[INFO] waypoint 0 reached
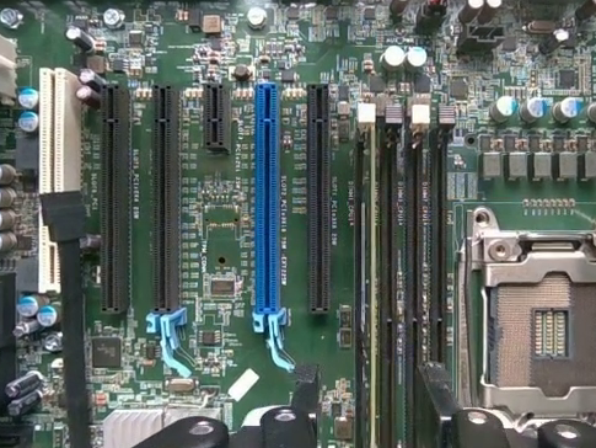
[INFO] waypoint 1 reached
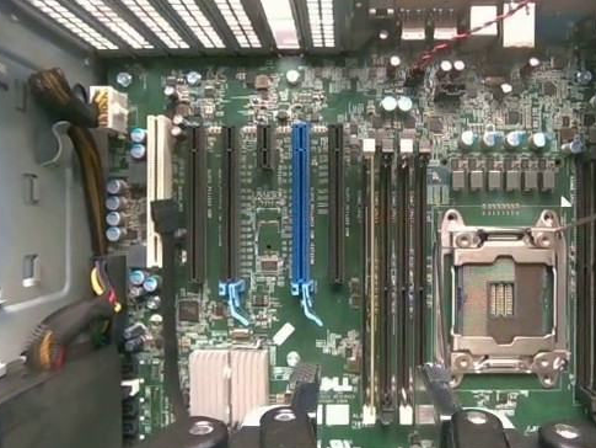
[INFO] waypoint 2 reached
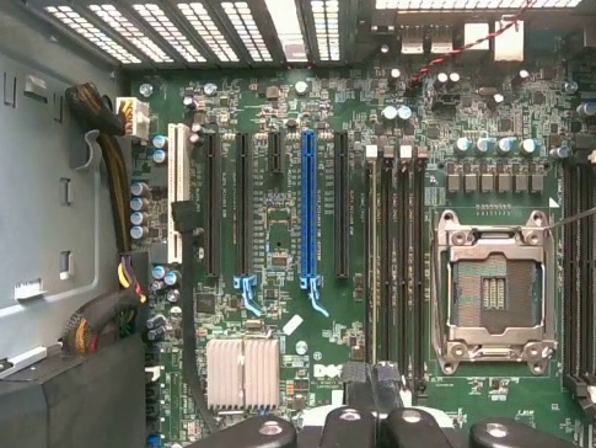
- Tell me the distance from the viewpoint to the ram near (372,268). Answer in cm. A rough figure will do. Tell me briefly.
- About 30 centimetres.
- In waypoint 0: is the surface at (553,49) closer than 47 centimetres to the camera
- Yes
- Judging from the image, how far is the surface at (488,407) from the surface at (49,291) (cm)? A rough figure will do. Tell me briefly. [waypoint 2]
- Looks like 26 centimetres.
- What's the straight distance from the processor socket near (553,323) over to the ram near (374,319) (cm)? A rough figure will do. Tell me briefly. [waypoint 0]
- Approximately 7 centimetres.
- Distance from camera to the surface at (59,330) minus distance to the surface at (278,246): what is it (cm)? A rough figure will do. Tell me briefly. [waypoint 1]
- Roughly -6 centimetres.
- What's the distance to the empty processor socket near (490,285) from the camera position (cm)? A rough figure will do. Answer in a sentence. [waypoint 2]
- It's about 30 centimetres away.
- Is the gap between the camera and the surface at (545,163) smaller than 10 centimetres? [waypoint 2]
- No
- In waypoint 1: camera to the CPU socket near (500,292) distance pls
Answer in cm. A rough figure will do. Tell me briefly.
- Close to 27 centimetres.
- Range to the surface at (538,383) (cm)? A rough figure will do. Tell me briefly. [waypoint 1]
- Looks like 28 centimetres.
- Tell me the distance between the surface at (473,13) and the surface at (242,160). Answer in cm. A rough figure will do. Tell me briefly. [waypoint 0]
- roughly 11 centimetres
